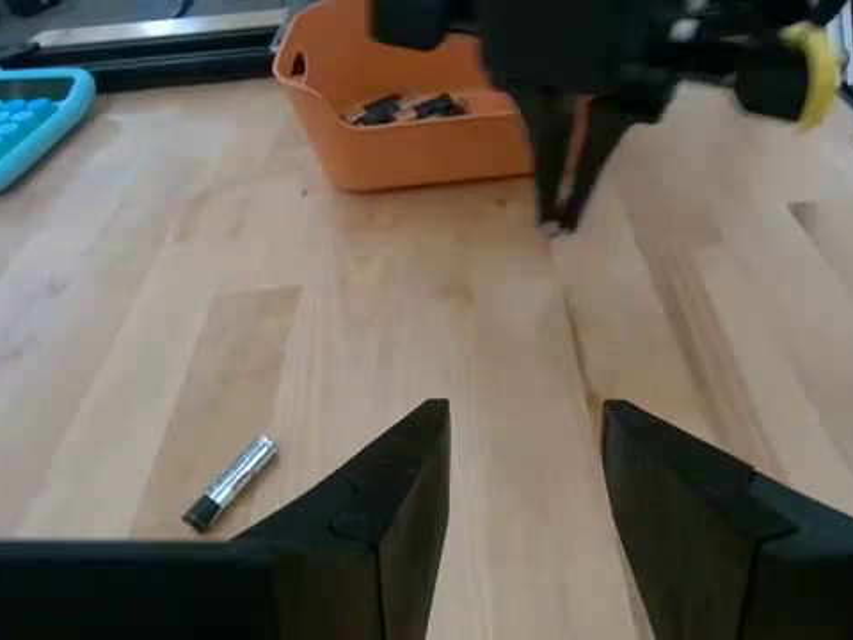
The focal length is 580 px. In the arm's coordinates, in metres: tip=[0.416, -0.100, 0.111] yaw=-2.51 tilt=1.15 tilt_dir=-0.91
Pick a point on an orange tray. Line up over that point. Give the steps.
Orange tray: at (338, 70)
Going straight down, the gripper lands at: (537, 633)
Offset right in the image ≈ -0.118 m
Offset up in the image ≈ 0.354 m
Image right, in the arm's axes = (cos(yaw), sin(yaw)) = (cos(-2.51), sin(-2.51)) = (-0.807, -0.590)
Image up, in the arm's axes = (-sin(yaw), cos(yaw)) = (0.590, -0.807)
Move = offset right × image right + offset up × image up = -0.118 × (-0.807, -0.590) + 0.354 × (0.590, -0.807) = (0.304, -0.216) m
Target = tip + move = (0.416, -0.100) + (0.304, -0.216) = (0.720, -0.316) m
Distance to move = √(0.304² + (-0.216)²) = 0.373 m
Lined up already (within 0.02 m)? 0.373 ≥ 0.02, so no
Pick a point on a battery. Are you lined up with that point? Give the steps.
Battery: at (199, 516)
Going straight down, the gripper lands at: (537, 633)
Offset right in the image ≈ -0.125 m
Offset up in the image ≈ 0.041 m
Image right, in the arm's axes = (cos(yaw), sin(yaw)) = (cos(-2.51), sin(-2.51)) = (-0.807, -0.590)
Image up, in the arm's axes = (-sin(yaw), cos(yaw)) = (0.590, -0.807)
Move = offset right × image right + offset up × image up = -0.125 × (-0.807, -0.590) + 0.041 × (0.590, -0.807) = (0.125, 0.041) m
Target = tip + move = (0.416, -0.100) + (0.125, 0.041) = (0.541, -0.059) m
Distance to move = √(0.125² + 0.041²) = 0.132 m
Lined up (within 0.02 m)? 0.132 ≥ 0.02, so no
